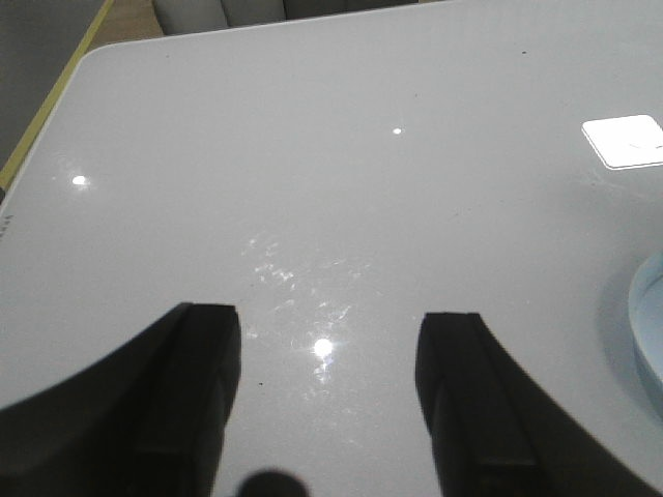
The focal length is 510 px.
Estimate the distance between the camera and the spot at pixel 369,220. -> about 47.9 centimeters
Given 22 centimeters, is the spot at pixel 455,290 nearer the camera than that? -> nope
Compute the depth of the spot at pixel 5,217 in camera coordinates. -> about 53.8 centimeters
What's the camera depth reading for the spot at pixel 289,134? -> about 58.6 centimeters
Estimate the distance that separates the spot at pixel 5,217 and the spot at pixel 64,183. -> about 6.7 centimeters
